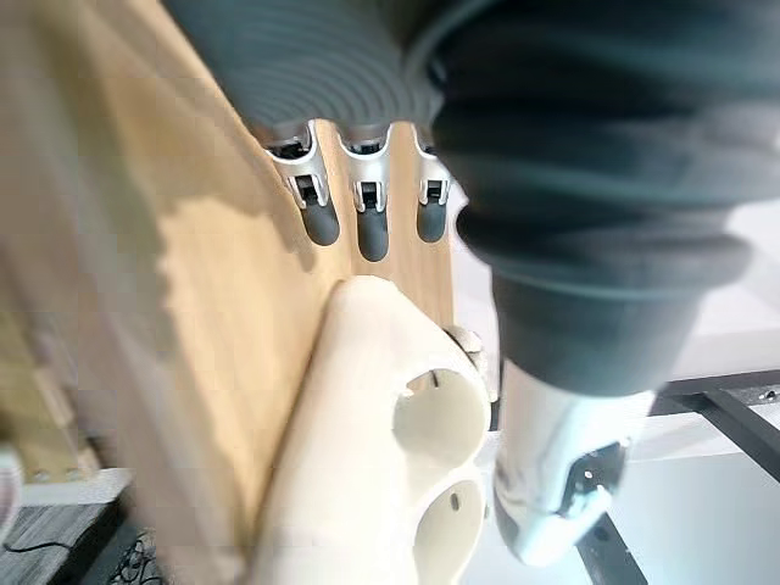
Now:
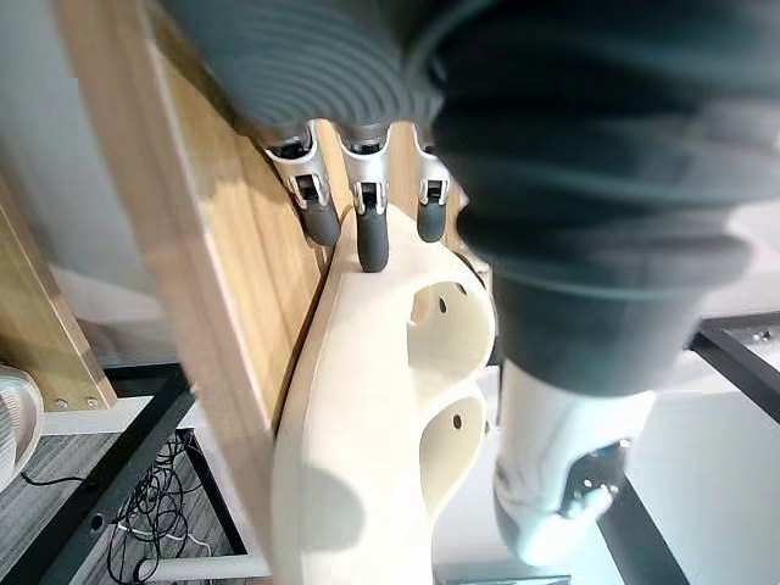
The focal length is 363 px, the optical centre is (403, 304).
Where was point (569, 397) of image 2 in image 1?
on the gripper
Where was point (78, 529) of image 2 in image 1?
out of view
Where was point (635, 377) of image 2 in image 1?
on the gripper
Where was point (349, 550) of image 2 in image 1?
out of view
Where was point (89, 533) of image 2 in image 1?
out of view
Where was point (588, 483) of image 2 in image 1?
on the gripper
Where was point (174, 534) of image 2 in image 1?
out of view
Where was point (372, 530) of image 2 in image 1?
out of view
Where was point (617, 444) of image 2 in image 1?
on the gripper
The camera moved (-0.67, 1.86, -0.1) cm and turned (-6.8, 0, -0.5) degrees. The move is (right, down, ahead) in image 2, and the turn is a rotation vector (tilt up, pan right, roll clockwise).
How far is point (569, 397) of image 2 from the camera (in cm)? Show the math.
Same point in image 1: it moves with the camera, so can't triangulate
Estimated depth ≈ 6.0 cm
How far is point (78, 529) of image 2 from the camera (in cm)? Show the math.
Same point in image 1: out of view, so can't triangulate
Estimated depth ≈ 21.8 cm
